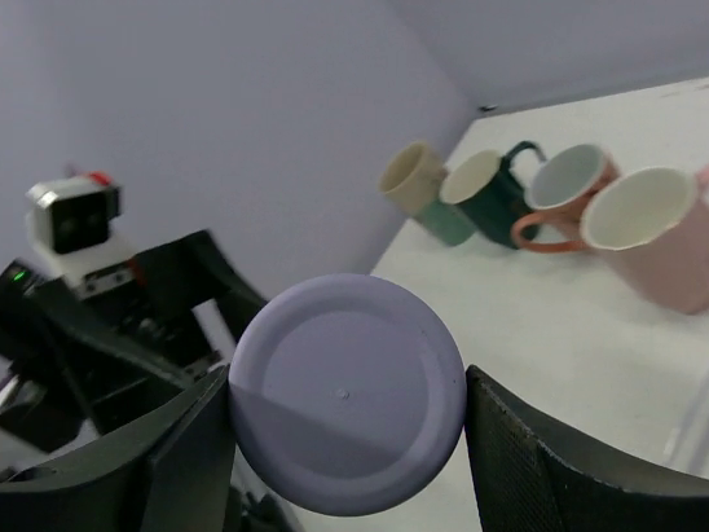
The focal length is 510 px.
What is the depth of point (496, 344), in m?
0.57
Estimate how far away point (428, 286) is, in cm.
74.0
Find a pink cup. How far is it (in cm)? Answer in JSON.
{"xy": [685, 259], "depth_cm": 37.2}
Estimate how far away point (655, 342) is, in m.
0.44
